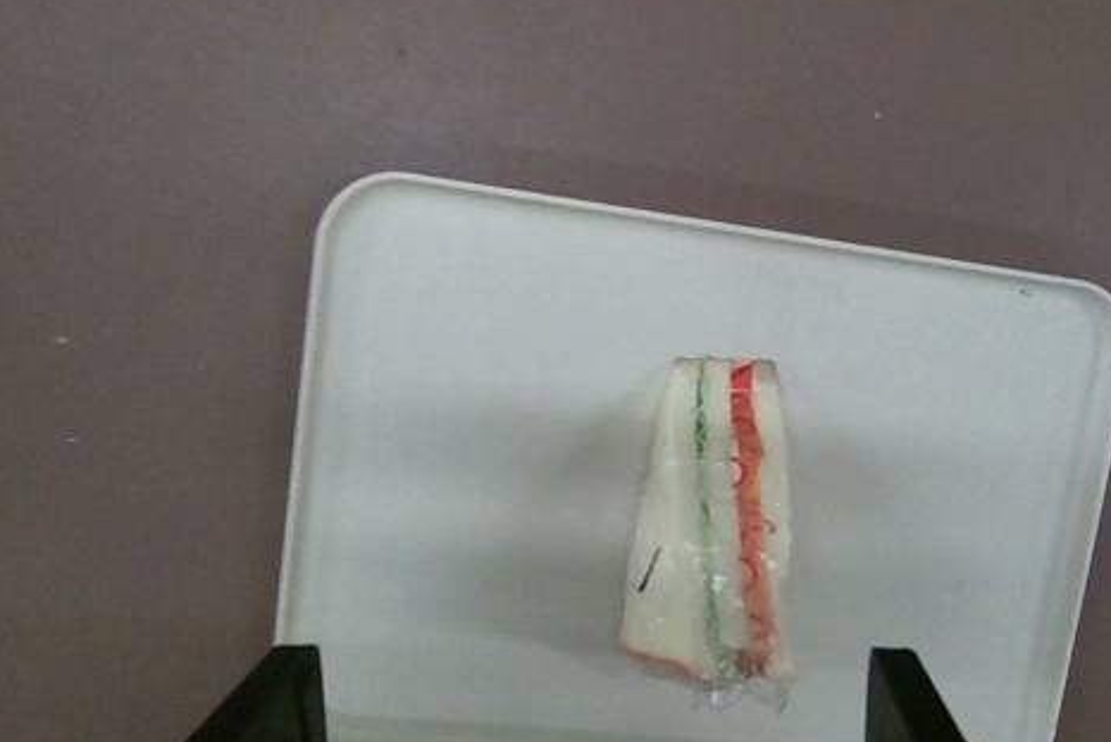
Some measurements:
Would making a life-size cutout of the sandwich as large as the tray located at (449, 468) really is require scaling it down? No
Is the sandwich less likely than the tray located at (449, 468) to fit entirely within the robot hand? No
